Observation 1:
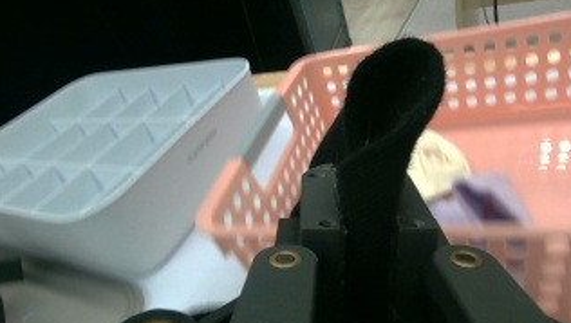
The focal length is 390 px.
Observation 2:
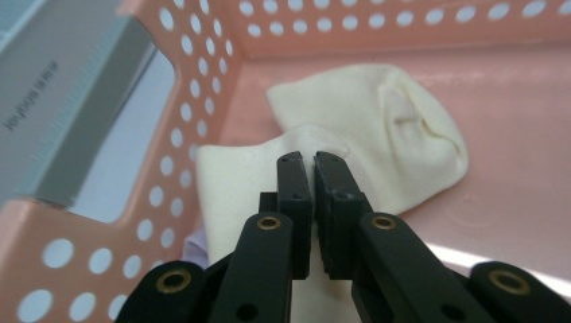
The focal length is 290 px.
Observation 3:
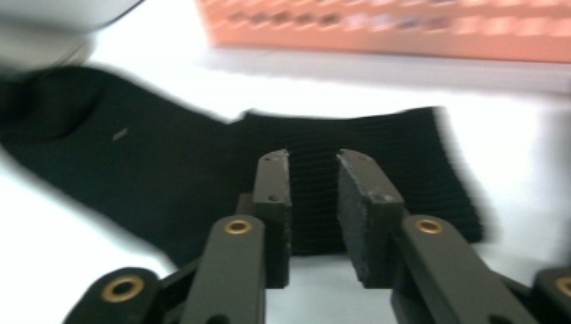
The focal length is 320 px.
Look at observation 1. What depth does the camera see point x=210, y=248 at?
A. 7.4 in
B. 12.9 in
B
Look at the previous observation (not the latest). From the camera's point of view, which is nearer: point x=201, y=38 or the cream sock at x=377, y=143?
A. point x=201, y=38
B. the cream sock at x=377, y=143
B
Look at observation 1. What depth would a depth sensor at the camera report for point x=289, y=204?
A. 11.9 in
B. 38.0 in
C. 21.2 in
A
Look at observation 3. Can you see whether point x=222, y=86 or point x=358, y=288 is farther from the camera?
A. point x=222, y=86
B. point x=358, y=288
A
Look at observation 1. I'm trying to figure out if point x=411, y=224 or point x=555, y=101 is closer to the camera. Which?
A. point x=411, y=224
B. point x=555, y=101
A
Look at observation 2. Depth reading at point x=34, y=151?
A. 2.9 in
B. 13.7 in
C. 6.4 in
C
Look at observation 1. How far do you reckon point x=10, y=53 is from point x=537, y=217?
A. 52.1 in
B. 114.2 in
A
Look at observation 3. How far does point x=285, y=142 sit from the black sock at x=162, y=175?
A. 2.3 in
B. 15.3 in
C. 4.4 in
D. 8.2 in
A
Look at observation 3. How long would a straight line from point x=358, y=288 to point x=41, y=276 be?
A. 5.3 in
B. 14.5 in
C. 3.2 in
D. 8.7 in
A
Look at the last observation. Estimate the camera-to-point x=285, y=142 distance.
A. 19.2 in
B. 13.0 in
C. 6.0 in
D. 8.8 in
C
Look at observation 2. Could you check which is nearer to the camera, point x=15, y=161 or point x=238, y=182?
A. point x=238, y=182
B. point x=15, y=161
A
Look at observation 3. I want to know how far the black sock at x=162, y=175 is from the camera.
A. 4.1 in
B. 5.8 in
B
